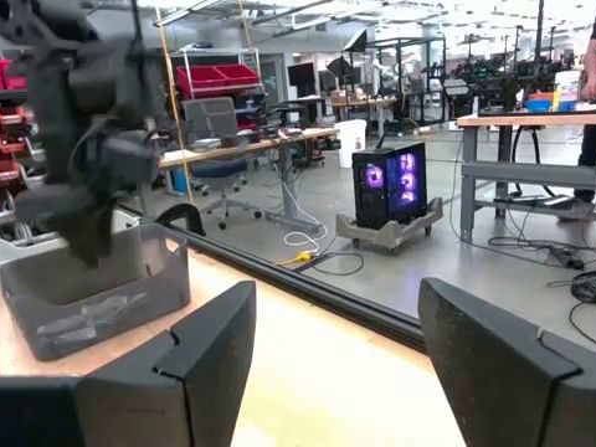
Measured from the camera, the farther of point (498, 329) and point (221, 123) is point (221, 123).
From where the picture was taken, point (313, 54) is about 4.76m away.
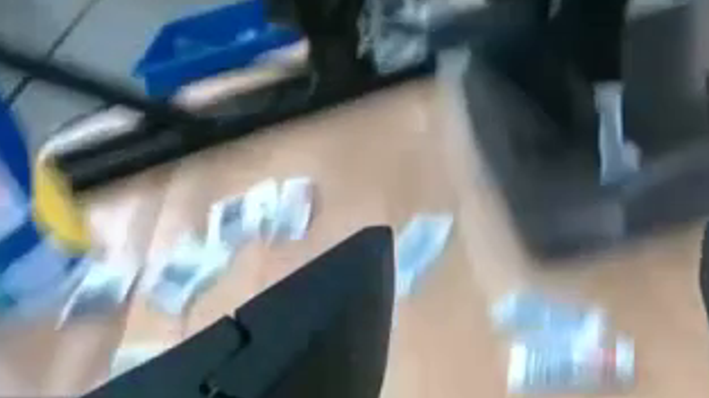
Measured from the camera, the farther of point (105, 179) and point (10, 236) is point (105, 179).
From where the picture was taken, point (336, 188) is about 0.58m away.
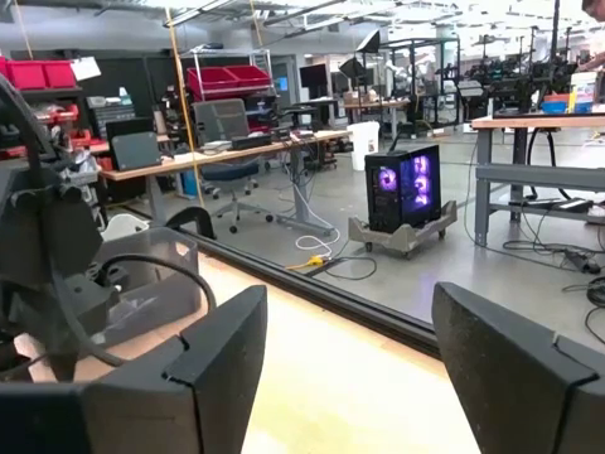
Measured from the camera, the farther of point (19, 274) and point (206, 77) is point (206, 77).
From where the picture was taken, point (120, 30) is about 4.78m away.
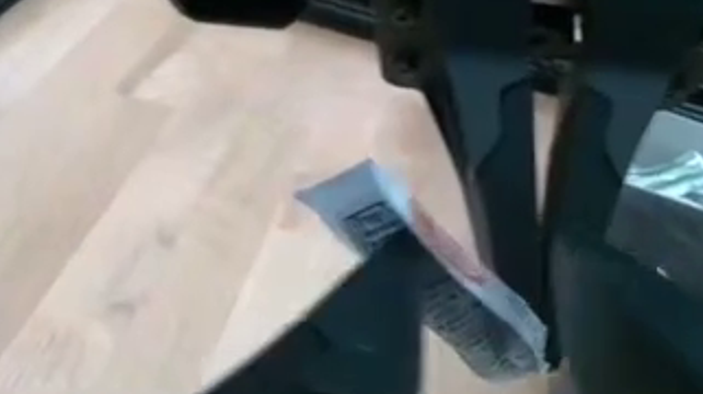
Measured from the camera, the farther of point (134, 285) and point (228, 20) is point (134, 285).
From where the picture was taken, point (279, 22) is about 0.19m away.
